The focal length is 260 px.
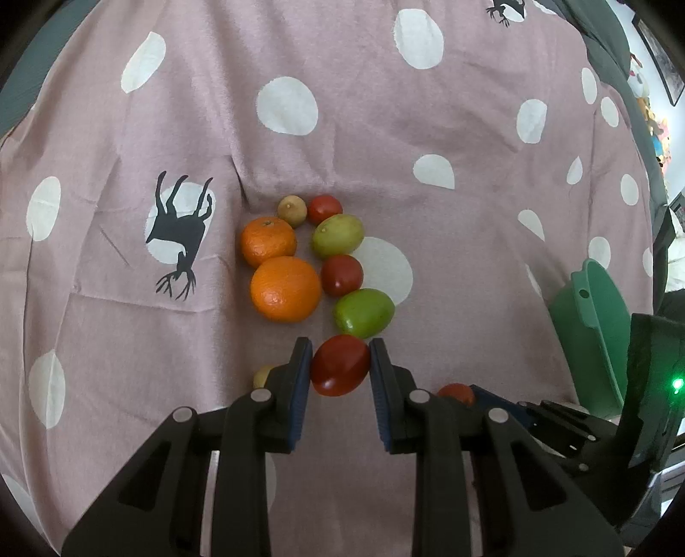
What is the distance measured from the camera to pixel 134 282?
15.1cm

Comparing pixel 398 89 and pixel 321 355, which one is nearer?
pixel 321 355

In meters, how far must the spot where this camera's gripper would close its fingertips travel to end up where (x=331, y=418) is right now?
0.052

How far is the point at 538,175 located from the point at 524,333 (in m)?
0.287

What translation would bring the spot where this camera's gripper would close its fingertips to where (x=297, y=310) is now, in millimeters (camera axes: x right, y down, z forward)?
(-26, -18, 20)

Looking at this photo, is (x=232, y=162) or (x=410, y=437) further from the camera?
(x=232, y=162)

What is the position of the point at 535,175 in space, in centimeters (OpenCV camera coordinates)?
(30.9, -17.0, 31.4)

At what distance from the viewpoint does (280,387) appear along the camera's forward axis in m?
0.084

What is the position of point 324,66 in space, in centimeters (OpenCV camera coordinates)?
(-1.9, -21.3, 19.8)

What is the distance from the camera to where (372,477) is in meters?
0.129

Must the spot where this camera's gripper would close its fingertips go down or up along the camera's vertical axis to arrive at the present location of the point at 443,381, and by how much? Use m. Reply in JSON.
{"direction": "down", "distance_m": 0.040}

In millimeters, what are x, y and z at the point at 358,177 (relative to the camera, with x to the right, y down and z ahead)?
(13, -94, 227)

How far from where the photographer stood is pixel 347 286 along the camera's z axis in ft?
0.582

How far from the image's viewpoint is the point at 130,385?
11.8cm

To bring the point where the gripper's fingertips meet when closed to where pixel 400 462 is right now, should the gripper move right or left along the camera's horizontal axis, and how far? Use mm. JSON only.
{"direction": "right", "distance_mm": 37}

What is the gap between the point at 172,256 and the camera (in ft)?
0.552

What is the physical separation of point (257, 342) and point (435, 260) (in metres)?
0.172

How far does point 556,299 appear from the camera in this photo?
0.210 metres

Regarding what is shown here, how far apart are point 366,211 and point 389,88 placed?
0.460 ft

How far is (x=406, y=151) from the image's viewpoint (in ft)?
0.919

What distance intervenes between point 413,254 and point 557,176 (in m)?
0.359

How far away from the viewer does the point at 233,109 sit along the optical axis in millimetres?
167

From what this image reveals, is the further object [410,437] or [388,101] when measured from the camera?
[388,101]

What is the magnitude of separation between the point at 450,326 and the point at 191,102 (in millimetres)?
296

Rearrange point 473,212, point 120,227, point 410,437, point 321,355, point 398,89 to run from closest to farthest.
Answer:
1. point 410,437
2. point 321,355
3. point 120,227
4. point 398,89
5. point 473,212

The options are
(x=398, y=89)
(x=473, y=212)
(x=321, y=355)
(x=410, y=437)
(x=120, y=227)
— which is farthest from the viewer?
(x=473, y=212)

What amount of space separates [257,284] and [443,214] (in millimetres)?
202
